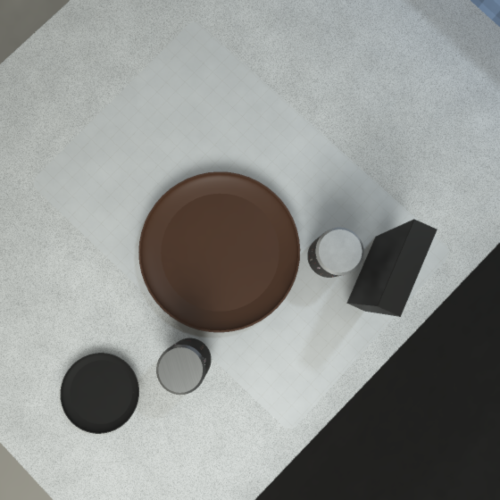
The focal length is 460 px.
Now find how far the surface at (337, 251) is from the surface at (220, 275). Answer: 8.4 inches.
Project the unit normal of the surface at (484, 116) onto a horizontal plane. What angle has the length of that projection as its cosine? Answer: 90 deg.
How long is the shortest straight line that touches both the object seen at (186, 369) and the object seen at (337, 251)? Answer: 8.9 inches.
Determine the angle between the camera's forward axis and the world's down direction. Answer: 5 deg.
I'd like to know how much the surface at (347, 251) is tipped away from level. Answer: 0 deg.
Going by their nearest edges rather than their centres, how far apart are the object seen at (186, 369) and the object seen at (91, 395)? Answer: 2.2 inches.
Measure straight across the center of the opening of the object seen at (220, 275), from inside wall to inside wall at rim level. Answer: 10.6 inches.
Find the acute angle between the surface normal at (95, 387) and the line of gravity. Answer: 0 deg.
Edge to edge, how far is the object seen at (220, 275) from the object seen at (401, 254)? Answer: 3.9 inches.
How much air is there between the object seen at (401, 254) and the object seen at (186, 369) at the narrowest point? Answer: 9.9 inches.
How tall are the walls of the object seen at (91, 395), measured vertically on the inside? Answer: 0.3 inches.
